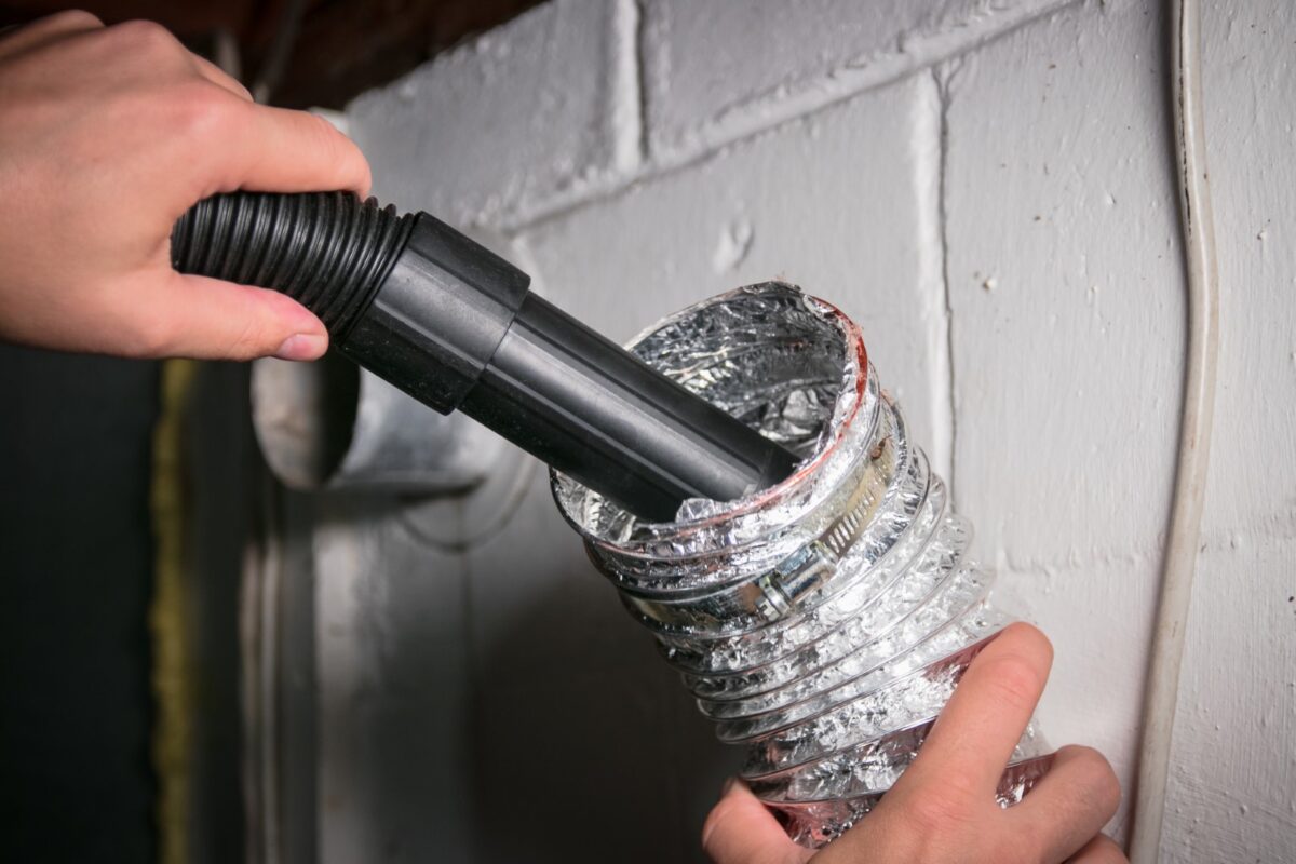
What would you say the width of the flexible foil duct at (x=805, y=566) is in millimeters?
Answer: 108
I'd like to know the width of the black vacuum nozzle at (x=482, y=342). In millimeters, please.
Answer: 47
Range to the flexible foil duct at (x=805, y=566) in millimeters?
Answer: 502
